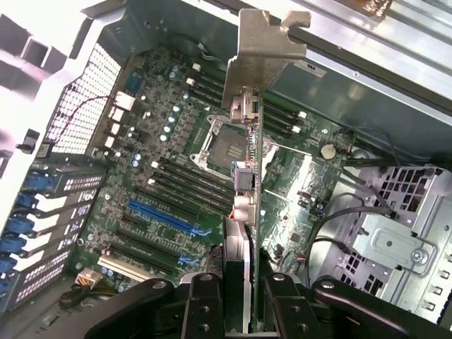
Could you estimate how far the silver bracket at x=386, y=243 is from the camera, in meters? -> Somewhere near 0.296 m.
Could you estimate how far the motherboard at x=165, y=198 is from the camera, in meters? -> Somewhere near 0.366 m.
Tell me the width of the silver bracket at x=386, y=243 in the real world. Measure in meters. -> Probably around 0.048 m.
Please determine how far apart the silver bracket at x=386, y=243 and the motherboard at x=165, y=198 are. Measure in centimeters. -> Just about 26.5 cm.
